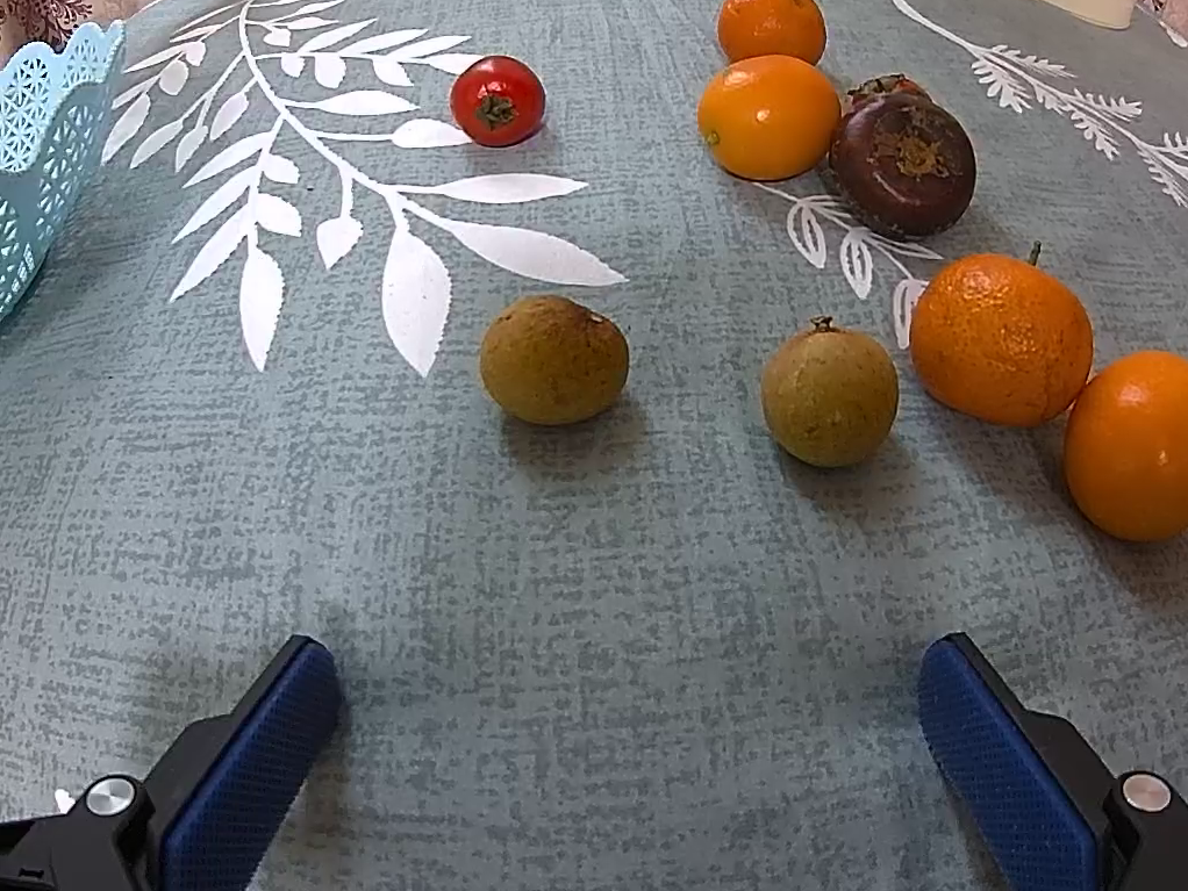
[request] Is it true that the cherry tomato seen at (498, 99) is closer to the camera than the small yellow-brown fruit seen at (556, 361)?
[reply] no
[request] If a ripple spread out evenly in all directions from the camera, which object would it pass second, the cherry tomato seen at (498, 99) or the small yellow-brown fruit seen at (556, 361)?
[reply] the cherry tomato
